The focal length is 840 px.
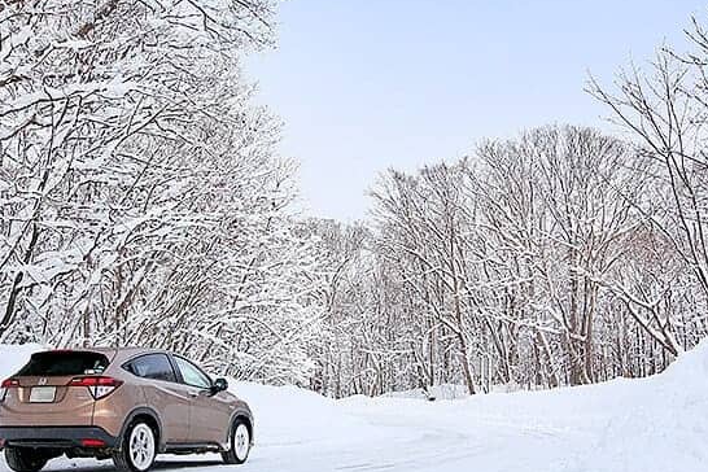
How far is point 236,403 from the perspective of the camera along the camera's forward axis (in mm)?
12948

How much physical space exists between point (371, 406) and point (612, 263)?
42.2ft

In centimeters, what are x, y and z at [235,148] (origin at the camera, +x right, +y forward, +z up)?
(-417, 2940, 305)

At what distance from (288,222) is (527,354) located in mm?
29623

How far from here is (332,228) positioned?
6506 centimetres

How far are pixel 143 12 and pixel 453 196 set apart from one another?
27267 millimetres

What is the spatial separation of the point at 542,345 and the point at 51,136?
1244 inches

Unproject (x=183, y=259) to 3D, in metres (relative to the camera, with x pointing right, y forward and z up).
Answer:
(-5.18, 25.26, -0.73)

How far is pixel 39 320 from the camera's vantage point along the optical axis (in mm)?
20112

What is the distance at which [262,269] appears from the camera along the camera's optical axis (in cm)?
3143

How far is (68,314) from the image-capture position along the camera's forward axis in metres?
19.8

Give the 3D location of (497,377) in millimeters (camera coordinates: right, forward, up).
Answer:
(8695, 52000, -8707)

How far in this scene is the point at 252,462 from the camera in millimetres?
12853

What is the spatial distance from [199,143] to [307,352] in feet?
76.1

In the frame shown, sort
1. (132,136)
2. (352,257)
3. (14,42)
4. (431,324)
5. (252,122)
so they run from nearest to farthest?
(14,42) < (132,136) < (252,122) < (431,324) < (352,257)

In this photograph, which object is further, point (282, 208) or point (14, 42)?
point (282, 208)

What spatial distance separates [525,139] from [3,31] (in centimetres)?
3014

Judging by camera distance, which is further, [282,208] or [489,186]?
[489,186]

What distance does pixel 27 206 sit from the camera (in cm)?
1654

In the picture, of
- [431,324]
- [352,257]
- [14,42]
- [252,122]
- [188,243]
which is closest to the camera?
[14,42]

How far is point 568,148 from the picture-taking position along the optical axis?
41555 millimetres

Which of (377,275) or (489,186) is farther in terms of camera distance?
(377,275)

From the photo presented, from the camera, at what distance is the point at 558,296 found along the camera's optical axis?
40474mm
